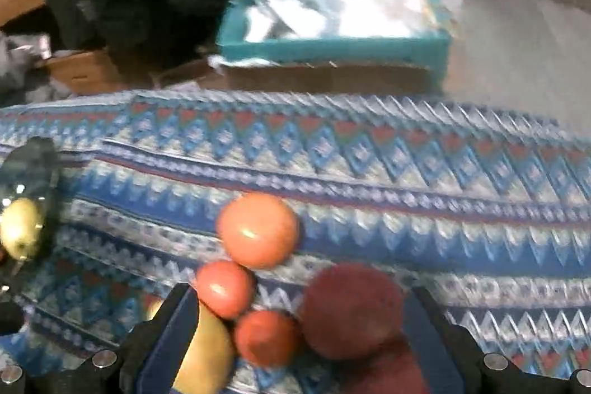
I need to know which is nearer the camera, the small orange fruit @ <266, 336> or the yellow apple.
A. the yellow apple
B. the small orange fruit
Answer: B
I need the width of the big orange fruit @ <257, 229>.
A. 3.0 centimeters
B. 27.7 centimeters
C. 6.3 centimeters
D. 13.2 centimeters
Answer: C
